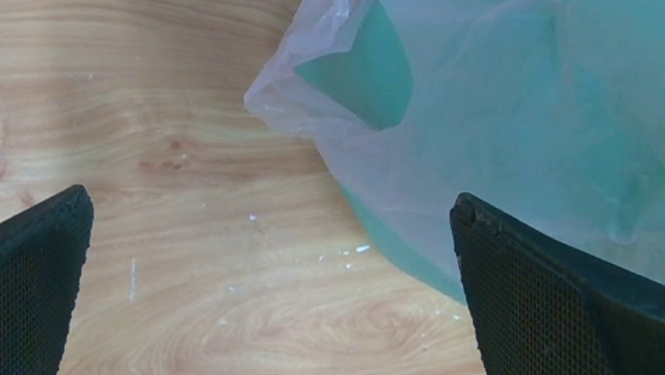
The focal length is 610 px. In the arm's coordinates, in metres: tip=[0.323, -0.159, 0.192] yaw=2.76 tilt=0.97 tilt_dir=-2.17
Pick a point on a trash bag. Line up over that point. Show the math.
Trash bag: at (559, 54)
Going straight down, the gripper lands at: (167, 178)
Gap right in the picture ≈ 0.047 m
Gap up in the picture ≈ 0.032 m
Picture right, in the arm's axes = (cos(yaw), sin(yaw)) = (cos(2.76), sin(2.76)) = (-0.928, 0.372)
Picture up, in the arm's axes = (-sin(yaw), cos(yaw)) = (-0.372, -0.928)
Move = gap right · picture right + gap up · picture up = 0.047 · (-0.928, 0.372) + 0.032 · (-0.372, -0.928) = (-0.056, -0.012) m
Goal = tip + move = (0.323, -0.159) + (-0.056, -0.012) = (0.267, -0.171) m
Distance to move = √((-0.056)² + (-0.012)²) = 0.057 m
Lined up already (within 0.02 m)? 0.057 ≥ 0.02, so no
